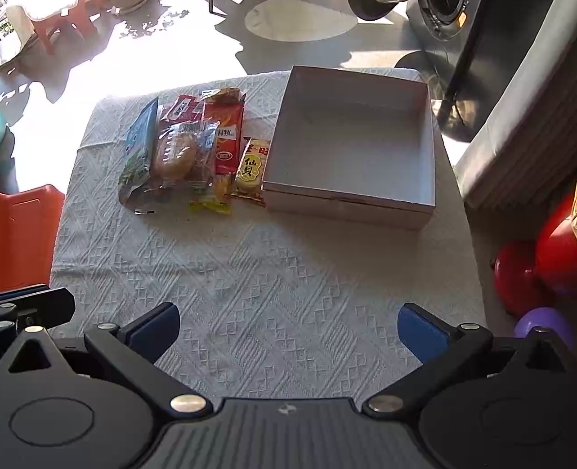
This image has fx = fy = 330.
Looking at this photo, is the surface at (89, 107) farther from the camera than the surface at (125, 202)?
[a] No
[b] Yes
[b]

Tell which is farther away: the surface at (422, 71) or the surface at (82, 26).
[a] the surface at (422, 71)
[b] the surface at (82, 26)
[b]

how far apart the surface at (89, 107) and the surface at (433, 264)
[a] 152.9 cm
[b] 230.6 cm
[a]

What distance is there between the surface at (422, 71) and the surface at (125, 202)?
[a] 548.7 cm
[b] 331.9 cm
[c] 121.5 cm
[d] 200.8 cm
[c]

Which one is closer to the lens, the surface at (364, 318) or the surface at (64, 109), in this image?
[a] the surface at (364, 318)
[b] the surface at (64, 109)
[a]

